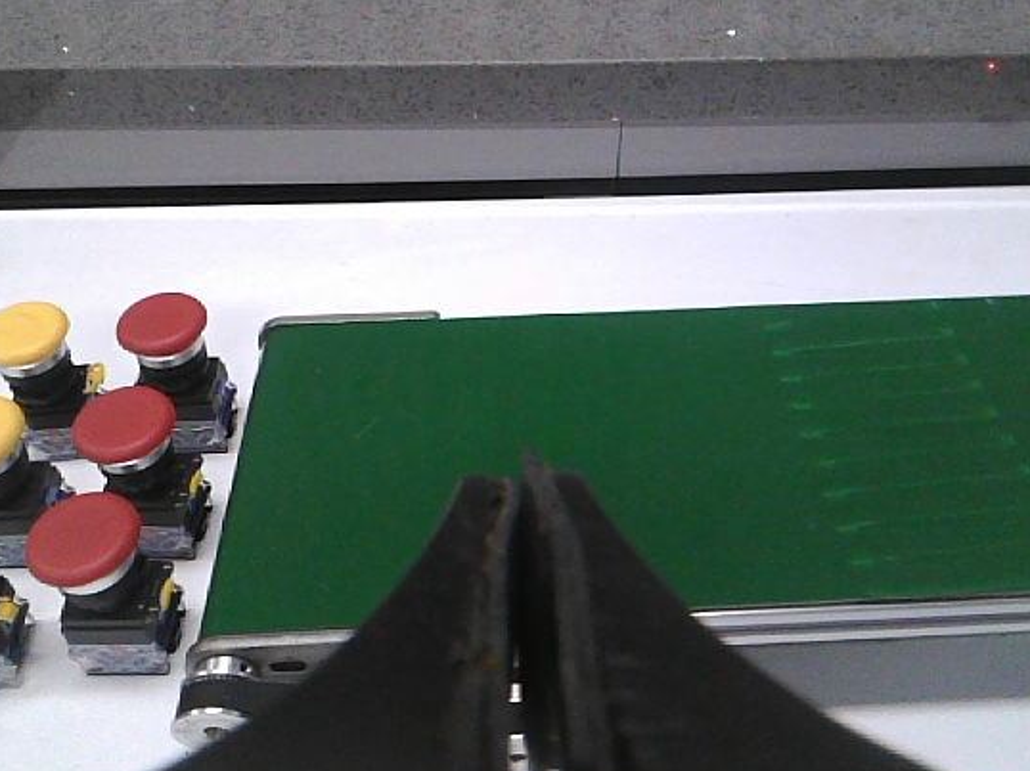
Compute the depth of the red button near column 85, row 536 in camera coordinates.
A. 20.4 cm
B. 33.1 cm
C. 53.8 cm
B. 33.1 cm
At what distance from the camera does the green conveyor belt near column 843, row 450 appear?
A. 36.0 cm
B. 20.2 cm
A. 36.0 cm
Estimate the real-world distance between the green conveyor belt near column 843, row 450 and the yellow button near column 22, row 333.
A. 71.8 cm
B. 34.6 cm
B. 34.6 cm
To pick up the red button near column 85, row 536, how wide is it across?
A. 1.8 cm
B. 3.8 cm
B. 3.8 cm
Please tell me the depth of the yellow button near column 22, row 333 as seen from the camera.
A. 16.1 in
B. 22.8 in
A. 16.1 in
